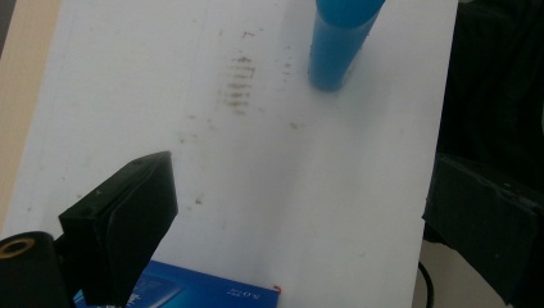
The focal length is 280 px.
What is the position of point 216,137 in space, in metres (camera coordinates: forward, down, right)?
(0.337, -0.020, -0.068)

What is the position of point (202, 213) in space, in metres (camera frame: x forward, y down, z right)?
(0.329, 0.070, -0.083)

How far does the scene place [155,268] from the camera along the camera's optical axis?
0.30 meters

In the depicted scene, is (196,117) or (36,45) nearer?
(196,117)

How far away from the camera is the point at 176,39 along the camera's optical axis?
35.4cm

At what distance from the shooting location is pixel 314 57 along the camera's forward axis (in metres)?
0.26

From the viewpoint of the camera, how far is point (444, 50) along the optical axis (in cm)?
32.2

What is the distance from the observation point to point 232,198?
12.91 inches

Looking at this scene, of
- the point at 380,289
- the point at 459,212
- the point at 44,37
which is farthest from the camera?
the point at 44,37

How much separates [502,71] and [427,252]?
0.71 meters

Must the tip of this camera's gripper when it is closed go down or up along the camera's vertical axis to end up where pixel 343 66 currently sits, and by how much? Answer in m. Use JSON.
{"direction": "up", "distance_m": 0.089}

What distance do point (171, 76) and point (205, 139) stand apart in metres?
0.09

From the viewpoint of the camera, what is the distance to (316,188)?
32.0 centimetres

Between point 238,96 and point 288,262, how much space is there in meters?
0.20

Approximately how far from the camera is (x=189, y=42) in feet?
1.16

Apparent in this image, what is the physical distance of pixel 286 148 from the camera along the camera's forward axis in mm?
328

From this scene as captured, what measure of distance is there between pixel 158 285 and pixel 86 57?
0.30 meters

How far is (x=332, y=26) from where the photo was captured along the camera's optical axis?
192 millimetres

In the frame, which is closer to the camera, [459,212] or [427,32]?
[459,212]

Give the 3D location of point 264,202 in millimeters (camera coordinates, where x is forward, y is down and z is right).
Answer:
(324, 55, -9)

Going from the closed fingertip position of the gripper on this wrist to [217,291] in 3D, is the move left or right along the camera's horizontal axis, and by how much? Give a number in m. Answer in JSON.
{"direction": "left", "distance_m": 0.065}

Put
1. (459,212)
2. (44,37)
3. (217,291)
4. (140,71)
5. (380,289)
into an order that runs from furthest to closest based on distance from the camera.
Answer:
(44,37)
(140,71)
(380,289)
(217,291)
(459,212)

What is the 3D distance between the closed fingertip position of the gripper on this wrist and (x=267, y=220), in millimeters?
219

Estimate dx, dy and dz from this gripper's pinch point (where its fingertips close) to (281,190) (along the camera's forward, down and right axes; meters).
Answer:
(0.210, 0.035, 0.001)

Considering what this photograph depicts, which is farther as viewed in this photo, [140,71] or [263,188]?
[140,71]

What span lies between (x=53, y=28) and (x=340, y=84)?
396 mm

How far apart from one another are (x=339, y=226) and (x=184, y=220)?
0.18m
